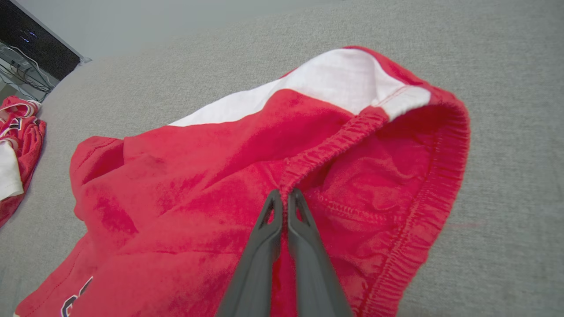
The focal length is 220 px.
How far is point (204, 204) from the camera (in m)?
0.115
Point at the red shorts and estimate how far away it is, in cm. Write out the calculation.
Pixel: (198, 176)
Edge pixels: (71, 182), (461, 181)
Size in pixels = √((461 - 71)² + (182 - 181)²) = 390 px
Actual size ≈ 25.2 cm
Depth = focal length × actual size / size in pixels = 220 × 25.2 / 390 = 14.2 cm
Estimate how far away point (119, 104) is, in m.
0.272
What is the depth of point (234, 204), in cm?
11.3
